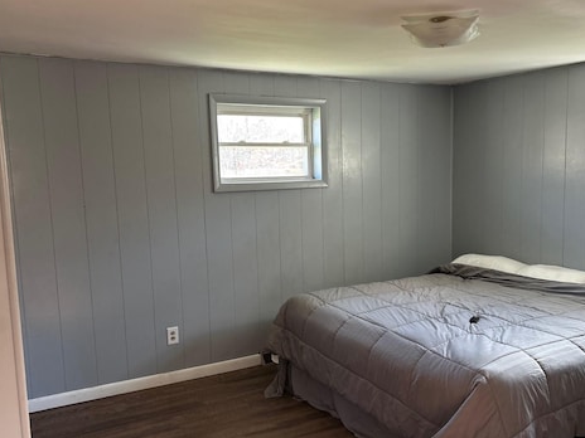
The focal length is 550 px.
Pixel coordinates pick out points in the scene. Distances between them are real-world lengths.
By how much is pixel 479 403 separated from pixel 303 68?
248 centimetres

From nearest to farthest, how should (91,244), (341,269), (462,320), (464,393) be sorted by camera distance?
(464,393) < (462,320) < (91,244) < (341,269)

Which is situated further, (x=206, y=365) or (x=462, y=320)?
(x=206, y=365)

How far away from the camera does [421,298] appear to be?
346cm

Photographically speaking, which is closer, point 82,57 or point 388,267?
point 82,57

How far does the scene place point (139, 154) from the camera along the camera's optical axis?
359 cm

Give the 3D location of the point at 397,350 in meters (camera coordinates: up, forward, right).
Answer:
(-0.65, 2.64, 0.52)

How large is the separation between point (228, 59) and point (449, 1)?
1.57 metres

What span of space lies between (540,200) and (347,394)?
2245 mm

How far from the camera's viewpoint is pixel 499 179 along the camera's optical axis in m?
4.37

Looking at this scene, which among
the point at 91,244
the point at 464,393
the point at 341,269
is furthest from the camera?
the point at 341,269

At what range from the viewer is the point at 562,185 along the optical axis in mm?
3882

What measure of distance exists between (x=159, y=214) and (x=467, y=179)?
261 centimetres

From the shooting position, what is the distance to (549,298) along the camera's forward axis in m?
3.33

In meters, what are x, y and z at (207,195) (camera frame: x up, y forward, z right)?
(0.16, 3.82, -0.58)

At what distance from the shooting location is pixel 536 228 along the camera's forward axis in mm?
4086

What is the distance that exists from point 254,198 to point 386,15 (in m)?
1.85

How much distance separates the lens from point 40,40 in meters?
2.91

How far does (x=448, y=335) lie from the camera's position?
269cm

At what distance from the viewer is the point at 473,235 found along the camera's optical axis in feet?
15.3

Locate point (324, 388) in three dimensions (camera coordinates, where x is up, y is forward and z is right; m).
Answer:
(-1.00, 3.20, 0.19)

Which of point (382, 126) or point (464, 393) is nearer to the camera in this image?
point (464, 393)

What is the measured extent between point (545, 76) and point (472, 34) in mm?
1713
